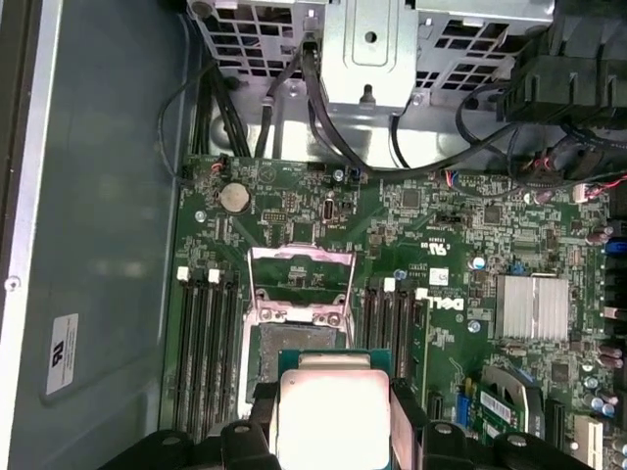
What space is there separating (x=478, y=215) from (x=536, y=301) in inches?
2.68

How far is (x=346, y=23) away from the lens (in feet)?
0.647

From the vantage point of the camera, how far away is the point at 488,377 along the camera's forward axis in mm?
236

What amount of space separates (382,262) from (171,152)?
0.161 m

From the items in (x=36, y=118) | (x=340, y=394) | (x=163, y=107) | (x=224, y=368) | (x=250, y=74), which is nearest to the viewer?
(x=36, y=118)

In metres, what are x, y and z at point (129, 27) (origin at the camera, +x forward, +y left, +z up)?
(0.193, 0.091, 0.106)

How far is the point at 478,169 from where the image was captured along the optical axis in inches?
11.33

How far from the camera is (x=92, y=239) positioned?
173 mm

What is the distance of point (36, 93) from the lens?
0.124 meters

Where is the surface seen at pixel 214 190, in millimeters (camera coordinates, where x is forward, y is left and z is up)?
(274, 69, 34)

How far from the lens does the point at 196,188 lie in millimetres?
274

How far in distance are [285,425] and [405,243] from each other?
0.528 feet

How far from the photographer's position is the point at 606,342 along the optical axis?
0.266 meters

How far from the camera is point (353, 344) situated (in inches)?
10.24

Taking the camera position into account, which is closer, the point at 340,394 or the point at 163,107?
the point at 340,394

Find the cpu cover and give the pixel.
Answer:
(301,255)

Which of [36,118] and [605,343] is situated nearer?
[36,118]

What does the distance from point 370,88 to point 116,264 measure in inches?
6.17
